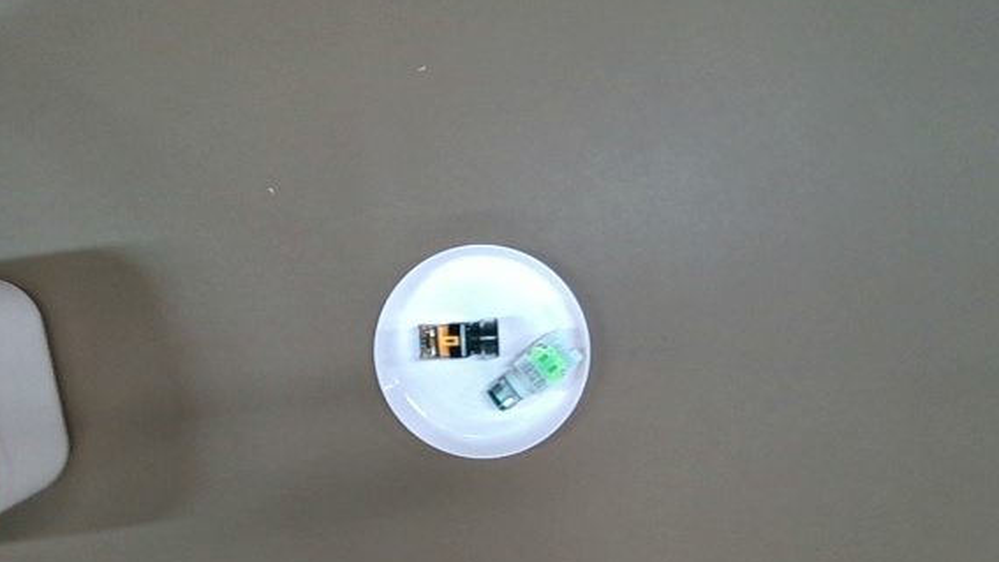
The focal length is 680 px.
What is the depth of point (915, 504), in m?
0.599
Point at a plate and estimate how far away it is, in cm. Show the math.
Position in the image: (478, 281)
Endpoints: (374, 351), (589, 351)
Size in pixels = 589 - 374 = 215 px
True size ~ 18.4 cm
Depth = focal length * true size / size in pixels = 680 * 18.4 / 215 = 58.2 cm
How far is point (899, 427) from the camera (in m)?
0.592
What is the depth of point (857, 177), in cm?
57.0
